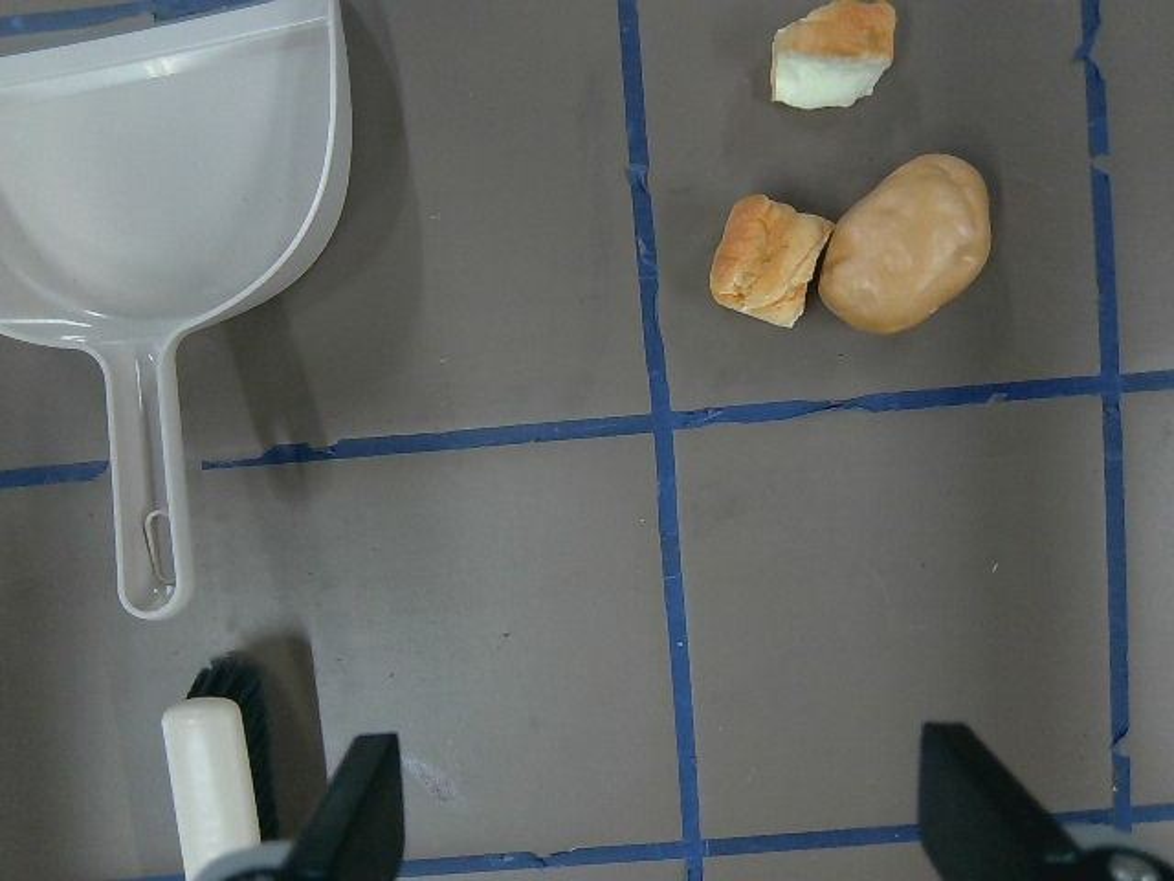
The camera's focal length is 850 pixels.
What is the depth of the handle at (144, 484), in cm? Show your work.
Real size ≈ 12.8 cm
Opposite edges: (133, 341), (155, 620)
Size in pixels = √((155 − 133)² + (620 − 341)²) = 280 px
Distance = focal length × real size / size in pixels = 850 × 12.8 / 280 = 38.9 cm
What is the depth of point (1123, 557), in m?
0.455
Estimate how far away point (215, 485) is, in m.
0.464
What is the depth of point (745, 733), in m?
0.468
